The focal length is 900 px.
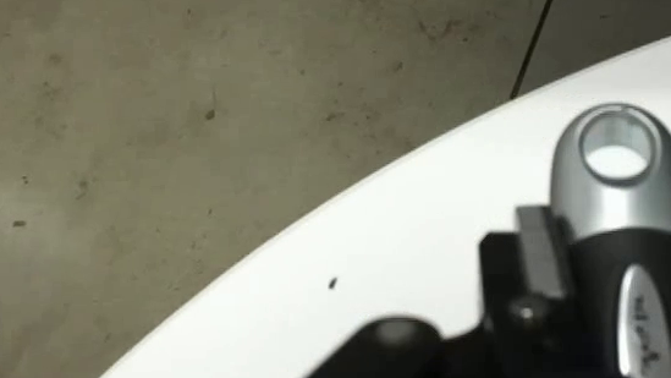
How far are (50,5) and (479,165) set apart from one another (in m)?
1.35

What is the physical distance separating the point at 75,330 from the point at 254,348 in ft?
3.36

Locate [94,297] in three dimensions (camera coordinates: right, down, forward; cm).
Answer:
(-31.6, 14.5, 126.3)

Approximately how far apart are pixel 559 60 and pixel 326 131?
0.32 meters

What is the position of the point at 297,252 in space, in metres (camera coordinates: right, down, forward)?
(-0.012, 0.021, 0.297)

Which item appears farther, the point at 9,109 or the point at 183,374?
the point at 9,109

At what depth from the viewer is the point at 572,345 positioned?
11.6cm

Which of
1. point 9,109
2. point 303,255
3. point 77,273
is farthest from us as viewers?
point 9,109

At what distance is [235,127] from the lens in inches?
49.52

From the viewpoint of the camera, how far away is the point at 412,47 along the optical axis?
117.8 centimetres

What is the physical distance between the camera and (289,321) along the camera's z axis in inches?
11.37

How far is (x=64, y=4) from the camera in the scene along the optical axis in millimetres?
1492

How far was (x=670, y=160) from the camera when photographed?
158 millimetres

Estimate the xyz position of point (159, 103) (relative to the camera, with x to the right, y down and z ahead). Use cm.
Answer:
(-24.7, -12.3, 133.1)

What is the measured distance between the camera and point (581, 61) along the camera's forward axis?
1.05m

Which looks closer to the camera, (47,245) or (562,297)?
(562,297)

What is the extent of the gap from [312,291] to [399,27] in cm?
94.5

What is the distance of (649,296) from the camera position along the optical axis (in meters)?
0.14

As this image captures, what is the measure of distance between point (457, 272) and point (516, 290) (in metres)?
0.14

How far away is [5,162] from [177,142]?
0.973 ft

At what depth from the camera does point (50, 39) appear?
1.48 meters

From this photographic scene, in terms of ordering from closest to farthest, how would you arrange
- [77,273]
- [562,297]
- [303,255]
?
1. [562,297]
2. [303,255]
3. [77,273]

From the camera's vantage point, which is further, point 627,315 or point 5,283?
point 5,283
